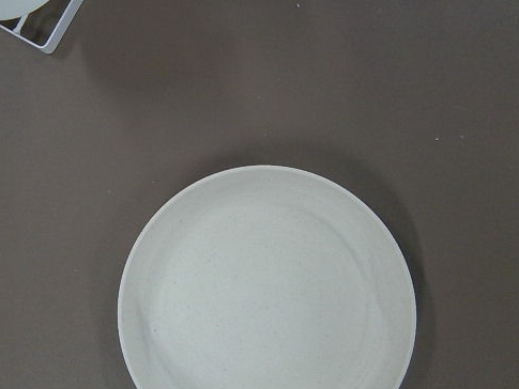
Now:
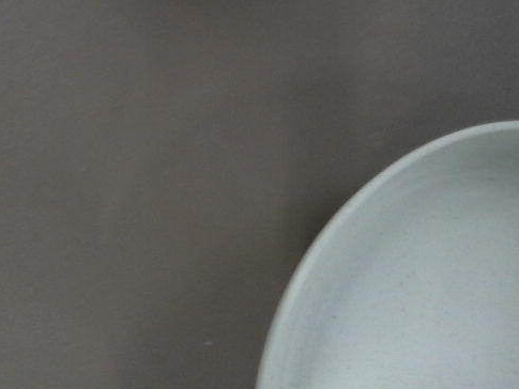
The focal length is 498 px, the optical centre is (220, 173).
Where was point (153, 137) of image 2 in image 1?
[157, 153]
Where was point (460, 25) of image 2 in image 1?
[316, 31]
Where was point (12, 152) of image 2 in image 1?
[84, 184]
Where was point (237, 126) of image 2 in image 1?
[201, 132]
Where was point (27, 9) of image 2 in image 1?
[69, 105]
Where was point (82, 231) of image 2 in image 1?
[134, 216]
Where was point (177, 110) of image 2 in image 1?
[165, 134]
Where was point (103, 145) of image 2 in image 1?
[131, 166]
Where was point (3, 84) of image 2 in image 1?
[69, 150]
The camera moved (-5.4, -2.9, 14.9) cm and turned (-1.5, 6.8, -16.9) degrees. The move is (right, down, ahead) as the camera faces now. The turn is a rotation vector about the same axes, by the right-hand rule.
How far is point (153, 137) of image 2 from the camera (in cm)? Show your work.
In image 1: (157, 153)
Lens distortion: small
Without the rotation = (157, 153) rotated by (1.5, -6.8, 16.9) degrees = (107, 113)
Parallax in x = 107 - 153 = -46 px
Pixels from centre = 107 - 220 = -113 px
Depth = (focal length * move right - pixels from centre * move ahead) / parallax = (498 * (-5.4) - (-113) * 14.9) / (-46) = (-2689.2 - (-1683.7)) / (-46) = -1005.5 / (-46) = 21.9 cm
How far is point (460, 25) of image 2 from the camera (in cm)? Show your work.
In image 1: (316, 31)
Lens distortion: small
Without the rotation = (316, 31) rotated by (1.5, -6.8, 16.9) degrees = (295, 45)
Parallax in x = 295 - 460 = -165 px
Pixels from centre = 295 - 220 = 75 px
Depth = (focal length * move right - pixels from centre * move ahead) / parallax = (498 * (-5.4) - 75 * 14.9) / (-165) = (-2689.2 - 1117.5) / (-165) = -3806.7 / (-165) = 23.1 cm
